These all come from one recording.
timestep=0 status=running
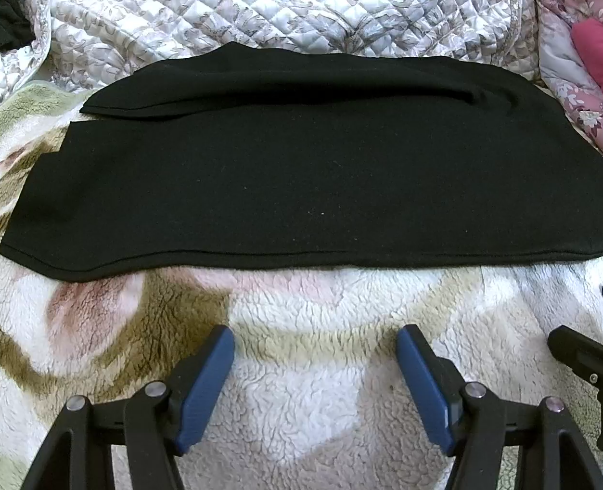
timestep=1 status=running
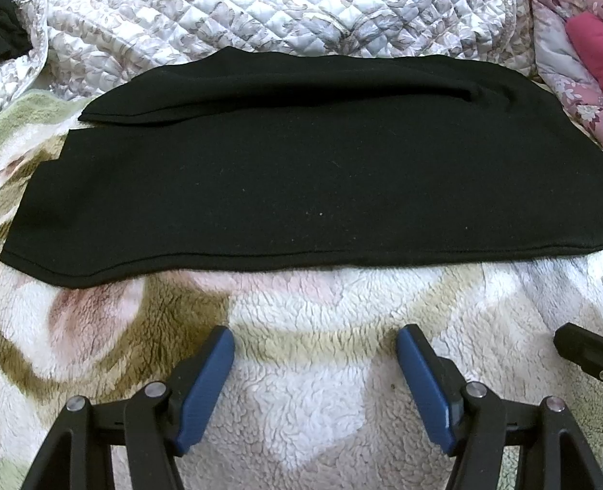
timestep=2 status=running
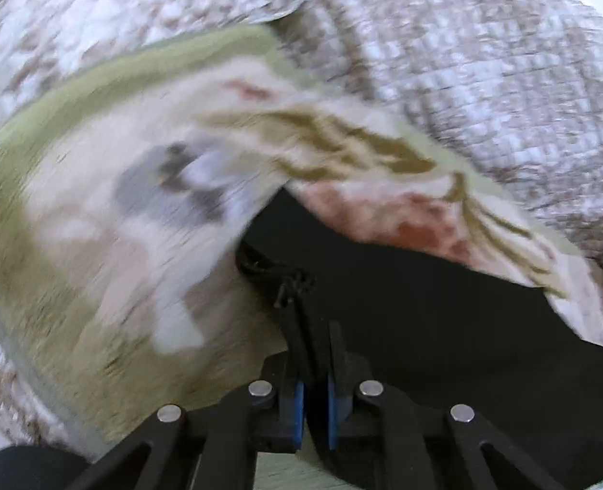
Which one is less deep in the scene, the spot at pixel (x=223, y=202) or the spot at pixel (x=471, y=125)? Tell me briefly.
Closer: the spot at pixel (x=223, y=202)
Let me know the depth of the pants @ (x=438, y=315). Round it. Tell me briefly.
That's 18 cm.
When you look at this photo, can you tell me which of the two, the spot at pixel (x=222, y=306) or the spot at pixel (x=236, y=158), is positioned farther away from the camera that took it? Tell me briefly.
I think the spot at pixel (x=236, y=158).
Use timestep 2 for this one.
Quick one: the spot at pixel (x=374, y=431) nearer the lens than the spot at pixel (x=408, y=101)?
yes
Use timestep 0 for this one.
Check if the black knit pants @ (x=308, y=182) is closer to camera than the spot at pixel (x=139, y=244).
no
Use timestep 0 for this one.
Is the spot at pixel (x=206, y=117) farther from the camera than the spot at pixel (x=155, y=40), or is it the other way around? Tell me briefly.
I'd go with the spot at pixel (x=155, y=40).
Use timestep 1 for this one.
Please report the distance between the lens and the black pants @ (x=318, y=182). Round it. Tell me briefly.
The depth is 17 cm.
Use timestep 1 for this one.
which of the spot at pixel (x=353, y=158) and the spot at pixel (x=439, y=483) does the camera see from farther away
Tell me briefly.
My answer is the spot at pixel (x=353, y=158).
